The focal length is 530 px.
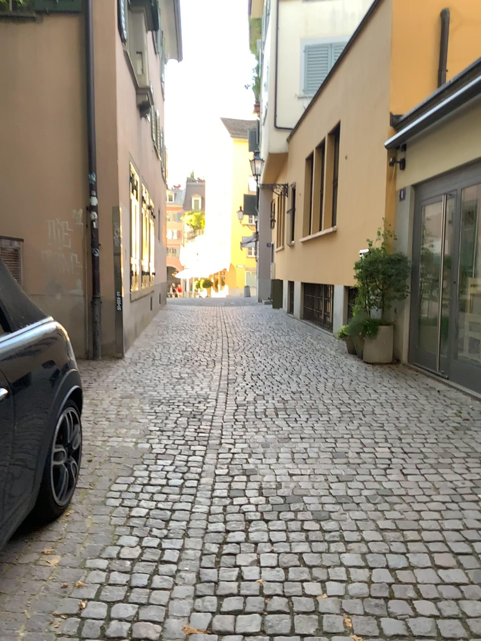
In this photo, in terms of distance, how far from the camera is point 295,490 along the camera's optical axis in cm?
310

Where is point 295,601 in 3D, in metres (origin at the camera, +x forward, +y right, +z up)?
(2.10, 0.22, -1.13)

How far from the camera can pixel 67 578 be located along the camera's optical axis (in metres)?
2.22

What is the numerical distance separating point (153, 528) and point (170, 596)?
0.55 m

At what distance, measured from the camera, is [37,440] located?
7.31ft

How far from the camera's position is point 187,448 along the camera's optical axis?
3871 millimetres

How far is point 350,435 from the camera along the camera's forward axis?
4094mm

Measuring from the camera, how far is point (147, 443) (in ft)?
12.9

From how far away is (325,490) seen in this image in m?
3.08

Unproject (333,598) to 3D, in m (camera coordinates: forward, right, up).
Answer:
(2.11, 0.37, -1.13)

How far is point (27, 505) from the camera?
212cm

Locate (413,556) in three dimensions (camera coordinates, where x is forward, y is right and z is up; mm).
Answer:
(2369, 773, -1078)

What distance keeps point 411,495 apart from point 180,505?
50.6 inches

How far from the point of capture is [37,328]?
235 centimetres

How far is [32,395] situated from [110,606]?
88 centimetres

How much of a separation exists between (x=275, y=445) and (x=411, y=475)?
1017mm
